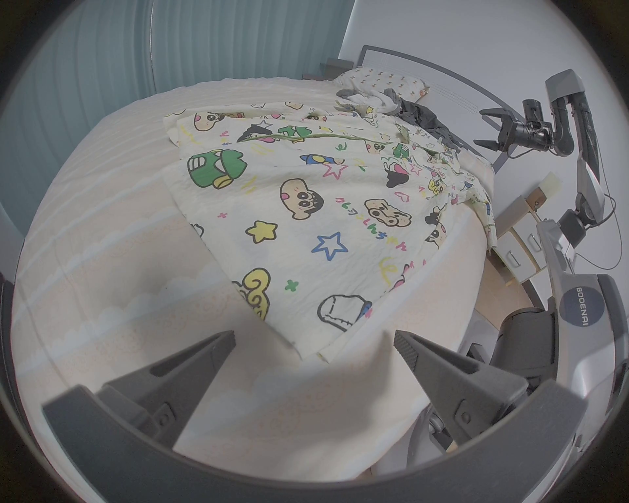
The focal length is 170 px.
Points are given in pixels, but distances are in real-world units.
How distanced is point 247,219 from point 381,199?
0.422 feet

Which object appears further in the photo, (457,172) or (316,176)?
(457,172)

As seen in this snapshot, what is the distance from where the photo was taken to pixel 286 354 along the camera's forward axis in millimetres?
78

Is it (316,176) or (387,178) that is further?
(387,178)

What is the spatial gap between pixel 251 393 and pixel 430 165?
0.418 metres

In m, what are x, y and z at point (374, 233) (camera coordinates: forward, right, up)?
(0.133, 0.049, 0.014)

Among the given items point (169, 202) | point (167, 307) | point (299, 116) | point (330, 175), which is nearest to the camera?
point (167, 307)

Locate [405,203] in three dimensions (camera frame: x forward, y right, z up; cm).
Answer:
(16.7, 10.0, 5.2)

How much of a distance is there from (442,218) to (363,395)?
18.8 cm

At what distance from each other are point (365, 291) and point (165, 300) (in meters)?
0.123

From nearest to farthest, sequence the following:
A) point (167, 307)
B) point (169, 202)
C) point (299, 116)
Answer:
point (167, 307), point (169, 202), point (299, 116)

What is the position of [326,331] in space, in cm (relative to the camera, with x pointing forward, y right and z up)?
(8.7, 0.7, -4.4)

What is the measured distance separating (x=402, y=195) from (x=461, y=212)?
4.94 inches

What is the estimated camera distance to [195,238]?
0.101 m

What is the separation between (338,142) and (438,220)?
0.556 ft

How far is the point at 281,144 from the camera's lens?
17.4 cm

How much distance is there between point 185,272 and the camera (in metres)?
0.089

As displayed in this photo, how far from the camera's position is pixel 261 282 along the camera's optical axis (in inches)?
3.72

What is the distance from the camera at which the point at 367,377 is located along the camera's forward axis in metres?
0.079

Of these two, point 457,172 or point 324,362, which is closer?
point 324,362

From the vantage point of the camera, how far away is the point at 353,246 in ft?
0.397

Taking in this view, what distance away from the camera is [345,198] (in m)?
0.148

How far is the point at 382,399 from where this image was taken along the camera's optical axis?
0.073 meters
